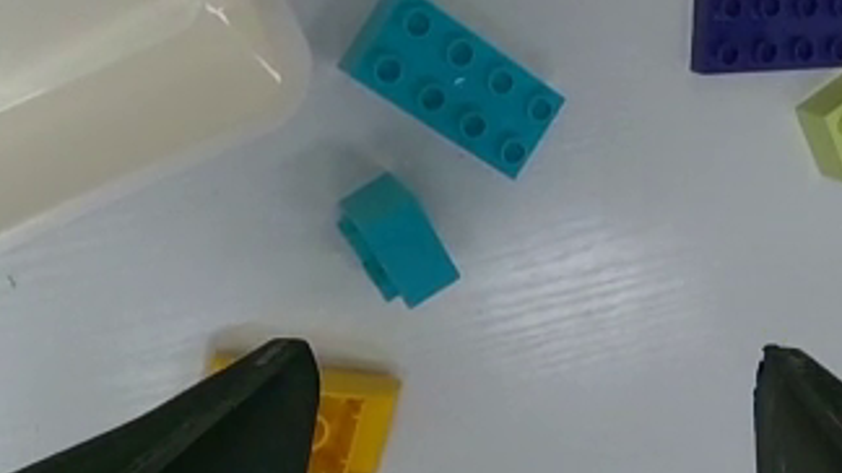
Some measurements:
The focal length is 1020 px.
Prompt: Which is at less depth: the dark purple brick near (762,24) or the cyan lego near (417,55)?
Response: the cyan lego

